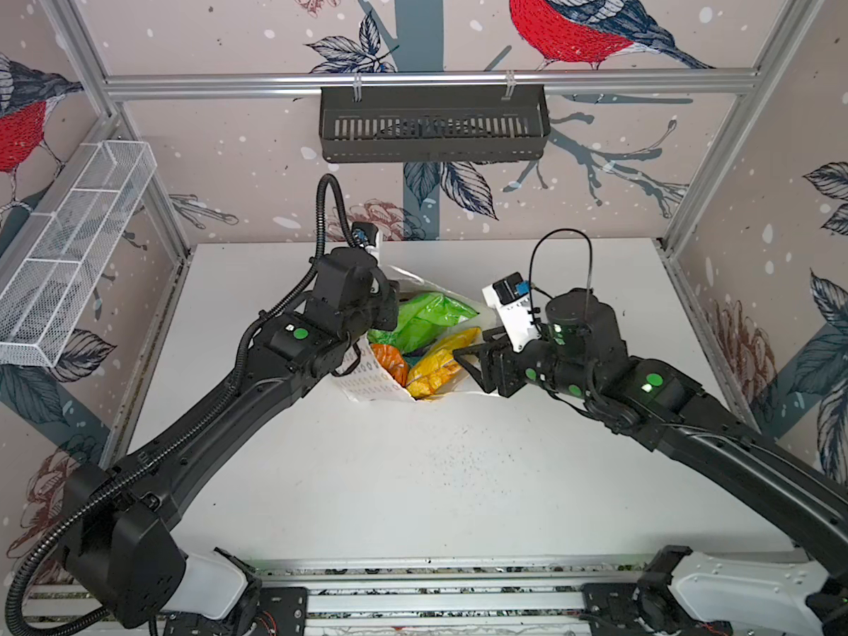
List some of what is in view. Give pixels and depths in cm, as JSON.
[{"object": "aluminium frame crossbar", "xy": [506, 85], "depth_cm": 91.5}, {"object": "black corrugated cable conduit", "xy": [161, 458], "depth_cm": 43.4}, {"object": "black hanging basket", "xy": [355, 127], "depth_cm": 95.0}]
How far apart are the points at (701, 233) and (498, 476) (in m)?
0.748
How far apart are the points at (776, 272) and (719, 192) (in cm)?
26.6
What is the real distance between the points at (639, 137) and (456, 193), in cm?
39.2
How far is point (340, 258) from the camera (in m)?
0.592
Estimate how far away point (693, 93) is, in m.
0.986
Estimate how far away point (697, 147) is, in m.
1.073
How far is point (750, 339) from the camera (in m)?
0.991
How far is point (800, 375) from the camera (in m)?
0.863
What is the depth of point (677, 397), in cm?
51.9
